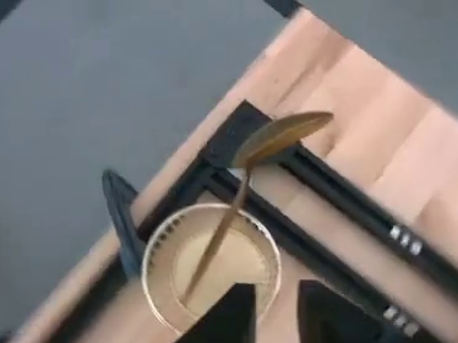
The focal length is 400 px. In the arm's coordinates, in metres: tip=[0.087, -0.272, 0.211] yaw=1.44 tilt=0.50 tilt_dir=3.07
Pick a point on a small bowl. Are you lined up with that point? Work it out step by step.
Small bowl: pixel (244, 263)
Spot straight below the gripper: (265, 282)
Error right in the image ≈ -0.018 m
Error up in the image ≈ 0.015 m
Image right, in the arm's axes = (cos(yaw), sin(yaw)) = (cos(1.44), sin(1.44)) = (0.130, 0.991)
Image up, in the arm's axes = (-sin(yaw), cos(yaw)) = (-0.991, 0.130)
Move = error right × image right + error up × image up = -0.018 × (0.130, 0.991) + 0.015 × (-0.991, 0.130) = (-0.017, -0.016) m
New position = tip + move = (0.087, -0.272) + (-0.017, -0.016) = (0.070, -0.288) m
Distance to move = √((-0.017)² + (-0.016)²) = 0.023 m
Lined up (within 0.02 m)? 0.023 ≥ 0.02, so no
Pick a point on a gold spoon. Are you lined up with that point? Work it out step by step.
Gold spoon: pixel (285, 130)
Spot straight below the gripper: (265, 282)
Error right in the image ≈ 0.006 m
Error up in the image ≈ 0.068 m
Image right, in the arm's axes = (cos(yaw), sin(yaw)) = (cos(1.44), sin(1.44)) = (0.130, 0.991)
Image up, in the arm's axes = (-sin(yaw), cos(yaw)) = (-0.991, 0.130)
Move = error right × image right + error up × image up = 0.006 × (0.130, 0.991) + 0.068 × (-0.991, 0.130) = (-0.067, 0.015) m
New position = tip + move = (0.087, -0.272) + (-0.067, 0.015) = (0.020, -0.257) m
Distance to move = √((-0.067)² + 0.015²) = 0.069 m
Lined up (within 0.02 m)? 0.069 ≥ 0.02, so no
